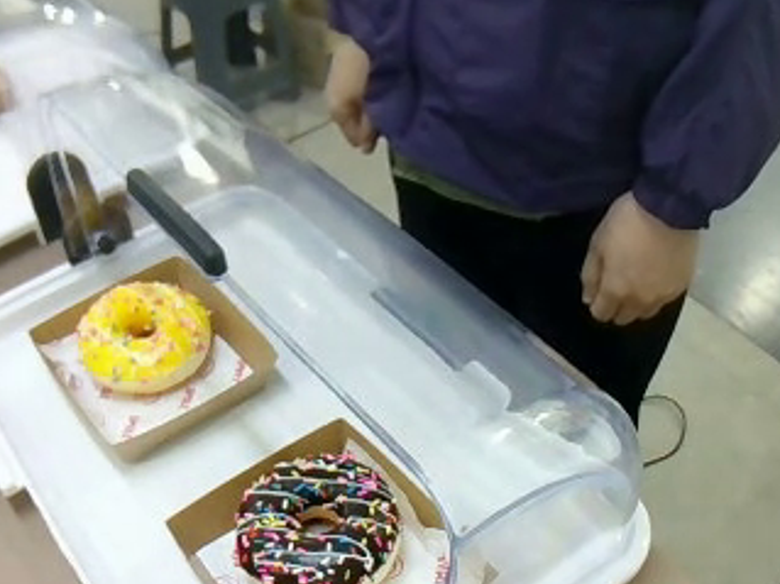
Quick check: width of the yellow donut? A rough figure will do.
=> 0.09 metres
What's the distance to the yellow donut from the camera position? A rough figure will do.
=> 0.61 metres
